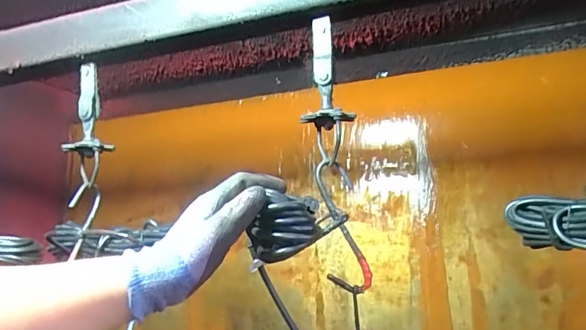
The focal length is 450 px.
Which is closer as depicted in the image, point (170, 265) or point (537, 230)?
point (170, 265)

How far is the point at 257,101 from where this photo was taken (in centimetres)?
149.9

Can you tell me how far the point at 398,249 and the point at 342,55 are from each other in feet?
2.216

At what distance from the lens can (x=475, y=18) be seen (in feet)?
4.105

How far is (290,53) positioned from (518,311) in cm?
103.3

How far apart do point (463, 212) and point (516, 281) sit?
0.227 m

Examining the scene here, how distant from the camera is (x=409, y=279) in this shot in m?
1.259

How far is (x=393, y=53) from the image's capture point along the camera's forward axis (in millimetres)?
1492

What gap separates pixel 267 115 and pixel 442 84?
0.566 m

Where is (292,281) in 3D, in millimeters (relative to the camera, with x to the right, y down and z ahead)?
(0, 364, 1404)

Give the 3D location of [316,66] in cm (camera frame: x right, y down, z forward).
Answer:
(3.5, -14.1, 64.2)

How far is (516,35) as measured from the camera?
1.320m

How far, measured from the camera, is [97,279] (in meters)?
0.404

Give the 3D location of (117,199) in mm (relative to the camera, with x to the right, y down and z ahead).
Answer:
(-606, 119, 1599)

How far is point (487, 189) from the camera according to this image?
1.226 m

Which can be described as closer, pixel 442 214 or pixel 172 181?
pixel 442 214

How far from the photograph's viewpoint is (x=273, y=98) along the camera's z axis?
1.483 metres

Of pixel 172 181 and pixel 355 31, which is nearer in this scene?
pixel 355 31

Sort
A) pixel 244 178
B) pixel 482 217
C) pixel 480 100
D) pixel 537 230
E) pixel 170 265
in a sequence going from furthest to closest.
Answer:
pixel 480 100
pixel 482 217
pixel 537 230
pixel 244 178
pixel 170 265

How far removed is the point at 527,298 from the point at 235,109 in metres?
1.043

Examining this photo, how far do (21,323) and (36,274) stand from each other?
0.041 m

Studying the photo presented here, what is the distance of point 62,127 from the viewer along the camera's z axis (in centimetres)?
175.1

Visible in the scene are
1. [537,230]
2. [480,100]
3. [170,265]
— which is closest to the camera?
[170,265]
